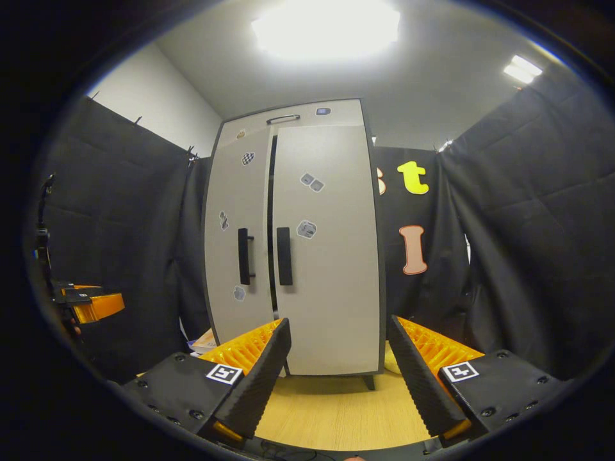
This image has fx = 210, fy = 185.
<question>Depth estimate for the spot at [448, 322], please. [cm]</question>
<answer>Its depth is about 91.9 cm.</answer>
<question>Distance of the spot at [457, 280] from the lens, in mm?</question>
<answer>The spot at [457, 280] sits about 959 mm away.</answer>
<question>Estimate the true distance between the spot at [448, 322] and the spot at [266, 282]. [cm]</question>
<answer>My estimate is 115.6 cm.</answer>
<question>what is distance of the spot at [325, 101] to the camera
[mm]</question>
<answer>The camera is 604 mm from the spot at [325, 101].</answer>
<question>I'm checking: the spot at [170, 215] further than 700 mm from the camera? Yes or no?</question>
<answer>Yes</answer>
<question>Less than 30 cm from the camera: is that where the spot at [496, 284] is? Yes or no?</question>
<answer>No</answer>
